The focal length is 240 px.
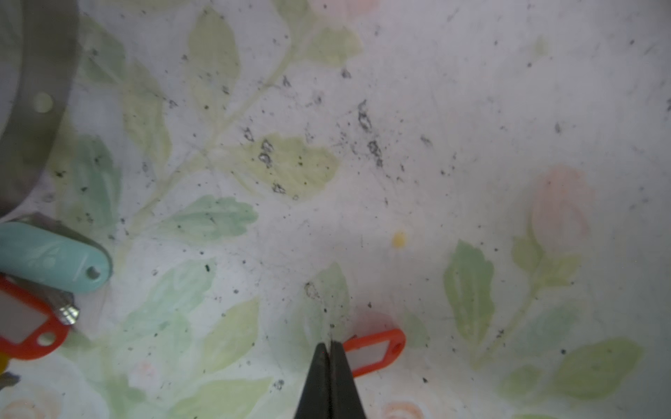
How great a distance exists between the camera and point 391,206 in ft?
0.398

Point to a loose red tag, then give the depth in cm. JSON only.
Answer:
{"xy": [377, 348], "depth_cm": 12.6}

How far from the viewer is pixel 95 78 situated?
112 mm

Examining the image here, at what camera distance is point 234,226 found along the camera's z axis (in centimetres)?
11.9

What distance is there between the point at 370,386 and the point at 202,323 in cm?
9.4

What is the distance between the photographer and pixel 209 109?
0.115 m

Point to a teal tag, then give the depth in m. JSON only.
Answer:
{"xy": [53, 256], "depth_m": 0.110}

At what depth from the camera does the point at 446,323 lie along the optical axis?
0.126m

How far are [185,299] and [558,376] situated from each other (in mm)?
206

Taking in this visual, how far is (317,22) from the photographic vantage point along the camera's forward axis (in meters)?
0.114

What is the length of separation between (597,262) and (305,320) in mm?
160

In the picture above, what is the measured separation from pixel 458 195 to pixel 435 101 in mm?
46

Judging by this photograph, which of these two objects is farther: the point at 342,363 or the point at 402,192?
the point at 402,192

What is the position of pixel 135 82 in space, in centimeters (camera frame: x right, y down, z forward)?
(-9.3, -6.3, 11.3)

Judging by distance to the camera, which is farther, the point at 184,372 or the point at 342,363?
the point at 184,372

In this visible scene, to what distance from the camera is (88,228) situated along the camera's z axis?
11.7 centimetres

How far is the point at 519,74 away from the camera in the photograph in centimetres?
11.9

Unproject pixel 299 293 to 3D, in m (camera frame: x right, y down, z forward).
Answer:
(-0.015, 0.035, 0.122)
